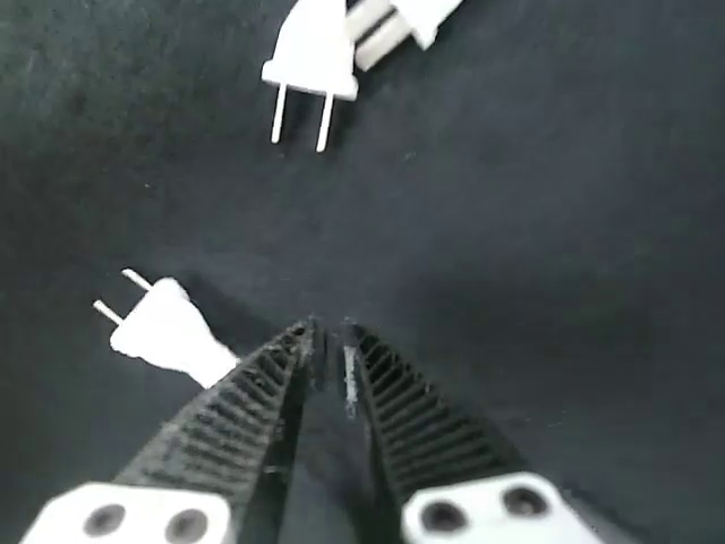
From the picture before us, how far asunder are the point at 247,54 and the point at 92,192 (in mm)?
60

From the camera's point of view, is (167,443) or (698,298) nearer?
(167,443)

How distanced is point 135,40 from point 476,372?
0.14 m

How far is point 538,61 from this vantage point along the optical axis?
0.14 m

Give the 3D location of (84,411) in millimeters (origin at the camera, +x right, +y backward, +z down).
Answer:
(-88, -168, 48)

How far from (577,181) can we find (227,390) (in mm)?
107

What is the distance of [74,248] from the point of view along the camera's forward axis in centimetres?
15.4

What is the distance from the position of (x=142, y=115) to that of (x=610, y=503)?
188mm

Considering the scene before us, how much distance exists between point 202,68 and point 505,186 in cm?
8.9

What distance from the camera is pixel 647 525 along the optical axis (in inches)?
6.71

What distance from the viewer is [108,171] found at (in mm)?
148

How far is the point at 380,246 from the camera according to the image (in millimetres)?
150

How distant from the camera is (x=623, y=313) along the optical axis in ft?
0.50

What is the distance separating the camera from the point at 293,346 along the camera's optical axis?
4.76 inches

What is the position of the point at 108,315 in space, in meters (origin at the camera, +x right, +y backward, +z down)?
(-0.076, -0.159, 0.016)

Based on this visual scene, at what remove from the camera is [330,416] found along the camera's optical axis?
165 millimetres

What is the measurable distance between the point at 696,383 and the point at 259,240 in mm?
139

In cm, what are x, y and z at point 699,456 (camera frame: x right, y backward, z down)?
(10.9, -16.3, 6.1)

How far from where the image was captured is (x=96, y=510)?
0.245ft

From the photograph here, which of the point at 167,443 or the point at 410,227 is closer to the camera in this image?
the point at 167,443
